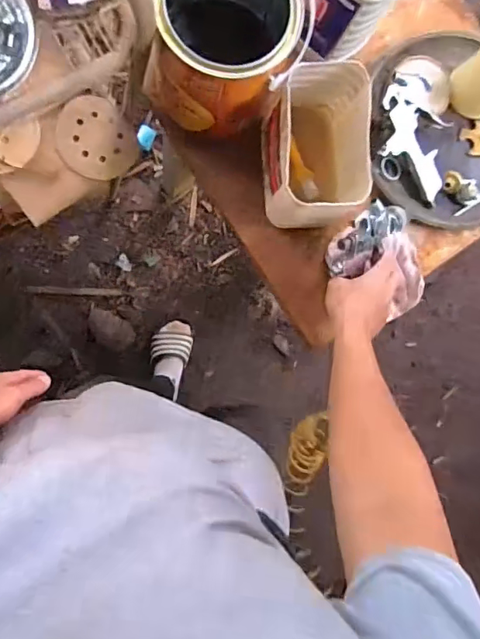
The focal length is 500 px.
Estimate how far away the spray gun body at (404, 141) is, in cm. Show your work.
Endpoints: (433, 80), (427, 206)
Real size ≈ 18.6 cm
Size in pixels = sqrt((433 - 427)^2 + (206 - 80)^2) = 126 px
Depth = focal length * real size / size in pixels = 500 * 18.6 / 126 = 73.8 cm
